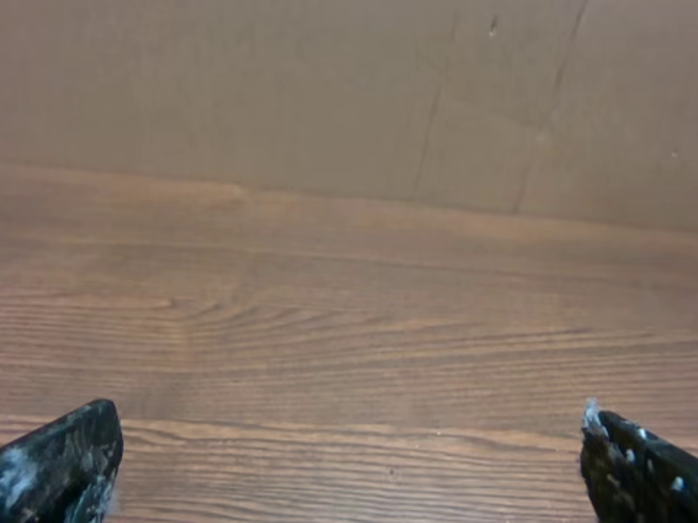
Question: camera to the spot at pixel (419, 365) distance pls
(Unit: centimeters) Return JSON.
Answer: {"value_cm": 36.2}

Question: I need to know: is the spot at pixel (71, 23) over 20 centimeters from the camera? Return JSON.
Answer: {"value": true}

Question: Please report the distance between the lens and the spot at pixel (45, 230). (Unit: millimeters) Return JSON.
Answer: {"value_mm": 461}

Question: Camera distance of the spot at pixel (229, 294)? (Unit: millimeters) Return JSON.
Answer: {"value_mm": 411}

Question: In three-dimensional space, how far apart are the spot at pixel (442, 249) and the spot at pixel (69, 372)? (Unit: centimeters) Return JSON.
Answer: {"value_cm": 37.5}

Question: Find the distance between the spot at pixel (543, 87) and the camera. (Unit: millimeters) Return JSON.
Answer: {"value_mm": 575}

